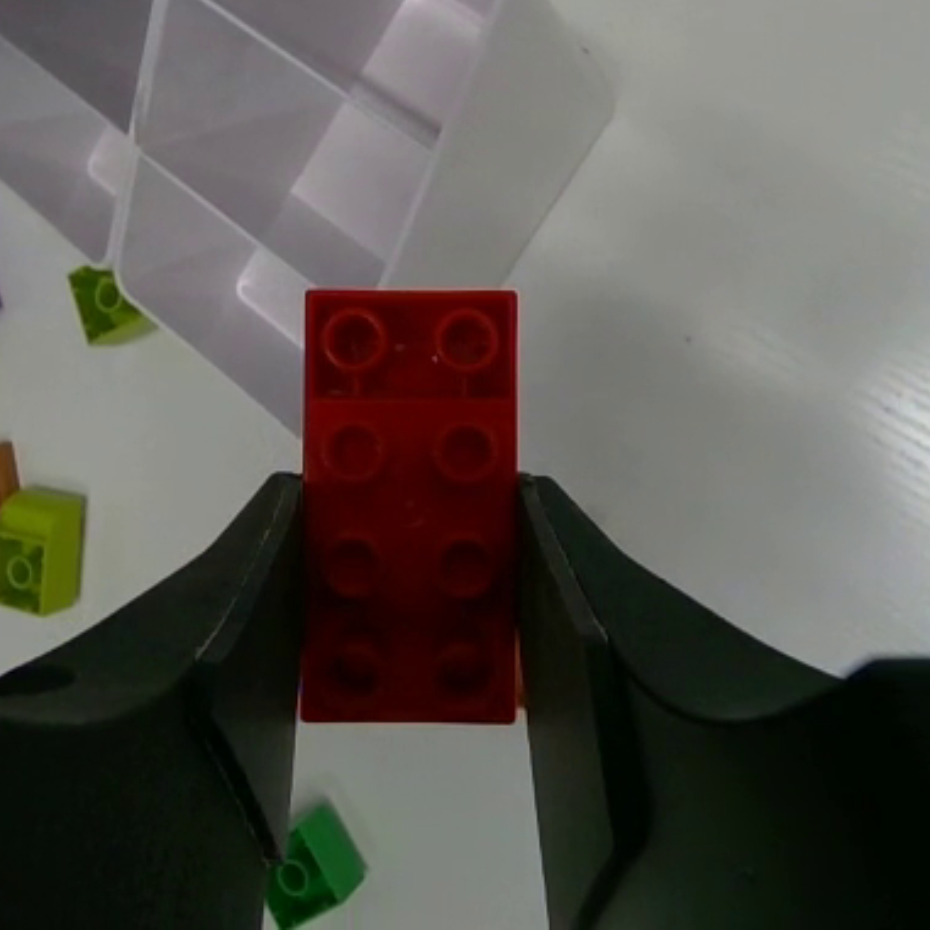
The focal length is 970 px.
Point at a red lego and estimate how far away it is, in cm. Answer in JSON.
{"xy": [408, 369], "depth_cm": 14.0}
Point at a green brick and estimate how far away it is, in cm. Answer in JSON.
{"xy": [35, 545], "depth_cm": 39.8}
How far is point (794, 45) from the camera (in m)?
0.30
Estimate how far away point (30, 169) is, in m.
0.37
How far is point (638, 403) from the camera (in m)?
0.32
